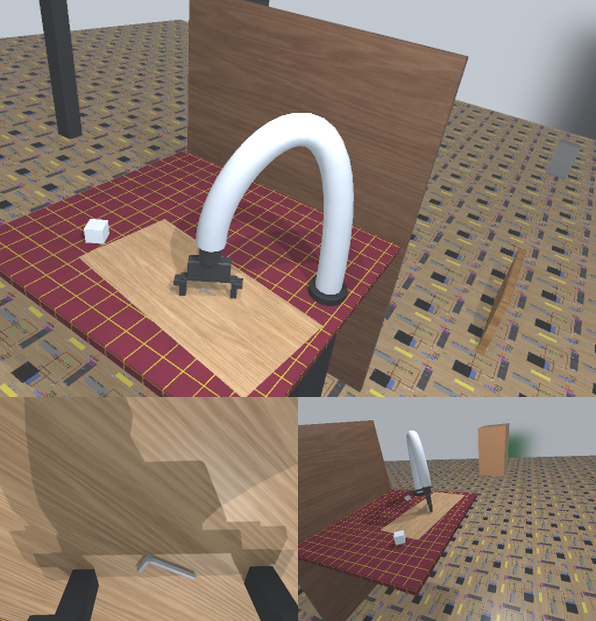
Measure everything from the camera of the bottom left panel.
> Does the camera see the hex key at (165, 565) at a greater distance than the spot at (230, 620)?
No
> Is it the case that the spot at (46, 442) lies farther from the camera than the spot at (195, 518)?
No
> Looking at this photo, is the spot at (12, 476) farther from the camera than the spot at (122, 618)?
No
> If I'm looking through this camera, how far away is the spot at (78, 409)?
75 mm
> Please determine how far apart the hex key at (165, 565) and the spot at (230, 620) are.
88 mm
